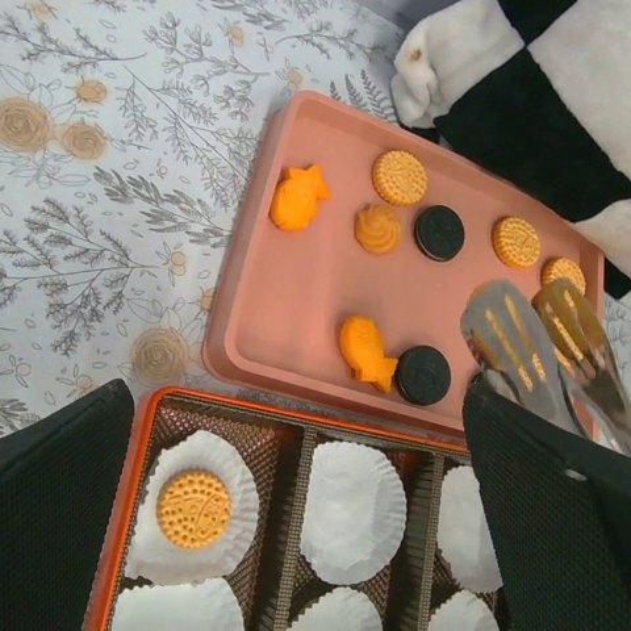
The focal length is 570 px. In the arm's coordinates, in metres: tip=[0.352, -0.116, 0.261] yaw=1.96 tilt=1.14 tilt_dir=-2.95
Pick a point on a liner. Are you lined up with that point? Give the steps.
Liner: pixel (167, 564)
Where the gripper would land if lowered straight down: (151, 425)
Gap right in the picture ≈ 0.015 m
Gap up in the picture ≈ -0.086 m
Picture right, in the arm's axes = (cos(yaw), sin(yaw)) = (cos(1.96), sin(1.96)) = (-0.379, 0.925)
Picture up, in the arm's axes = (-sin(yaw), cos(yaw)) = (-0.925, -0.379)
Move = gap right × picture right + gap up × picture up = 0.015 × (-0.379, 0.925) + (-0.086) × (-0.925, -0.379) = (0.074, 0.046) m
Target = tip + move = (0.352, -0.116) + (0.074, 0.046) = (0.426, -0.070) m
Distance to move = √(0.074² + 0.046²) = 0.087 m
Lined up (within 0.02 m)? 0.087 ≥ 0.02, so no
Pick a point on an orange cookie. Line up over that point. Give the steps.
Orange cookie: pixel (515, 239)
Where the gripper would land if lowered straight down: (151, 425)
Gap right in the picture ≈ 0.303 m
Gap up in the picture ≈ 0.169 m
Picture right, in the arm's axes = (cos(yaw), sin(yaw)) = (cos(1.96), sin(1.96)) = (-0.379, 0.925)
Picture up, in the arm's axes = (-sin(yaw), cos(yaw)) = (-0.925, -0.379)
Move = gap right × picture right + gap up × picture up = 0.303 × (-0.379, 0.925) + 0.169 × (-0.925, -0.379) = (-0.271, 0.216) m
Target = tip + move = (0.352, -0.116) + (-0.271, 0.216) = (0.081, 0.100) m
Distance to move = √((-0.271)² + 0.216²) = 0.347 m
Lined up already (within 0.02 m)? 0.347 ≥ 0.02, so no
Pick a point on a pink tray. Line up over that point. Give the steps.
Pink tray: pixel (303, 279)
Where the gripper would land if lowered straight down: (151, 425)
Gap right in the picture ≈ 0.103 m
Gap up in the picture ≈ 0.110 m
Picture right, in the arm's axes = (cos(yaw), sin(yaw)) = (cos(1.96), sin(1.96)) = (-0.379, 0.925)
Picture up, in the arm's axes = (-sin(yaw), cos(yaw)) = (-0.925, -0.379)
Move = gap right × picture right + gap up × picture up = 0.103 × (-0.379, 0.925) + 0.110 × (-0.925, -0.379) = (-0.141, 0.054) m
Target = tip + move = (0.352, -0.116) + (-0.141, 0.054) = (0.211, -0.062) m
Distance to move = √((-0.141)² + 0.054²) = 0.151 m
Lined up already (within 0.02 m)? 0.151 ≥ 0.02, so no
